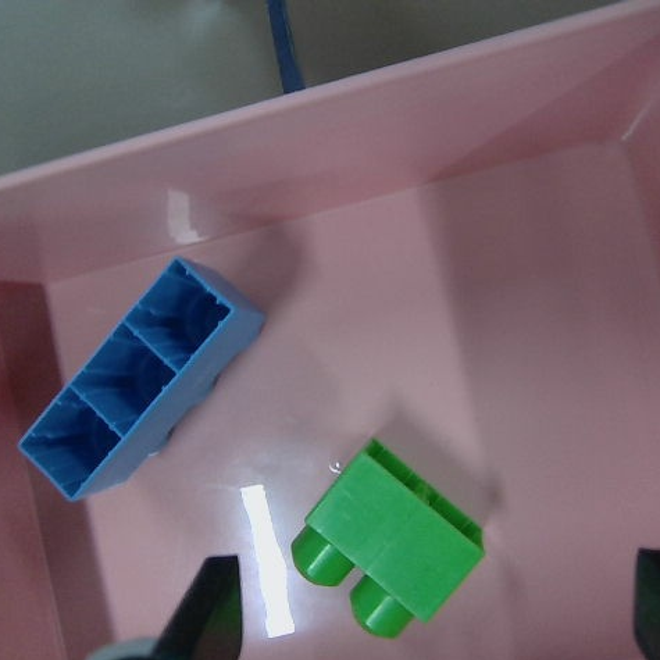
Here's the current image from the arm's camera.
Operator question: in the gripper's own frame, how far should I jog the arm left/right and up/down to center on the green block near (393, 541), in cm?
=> 1.0 to the left, then 3.5 down
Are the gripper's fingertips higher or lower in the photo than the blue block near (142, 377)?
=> Lower.
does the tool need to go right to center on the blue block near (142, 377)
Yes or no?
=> No.
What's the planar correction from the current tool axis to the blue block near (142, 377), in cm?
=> 11.9 to the left, then 2.8 up
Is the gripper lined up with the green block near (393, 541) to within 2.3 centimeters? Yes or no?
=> No.
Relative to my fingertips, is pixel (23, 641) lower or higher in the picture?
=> Lower.
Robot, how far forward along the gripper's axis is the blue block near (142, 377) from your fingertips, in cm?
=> 12.4
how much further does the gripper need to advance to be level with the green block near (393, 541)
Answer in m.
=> 0.098
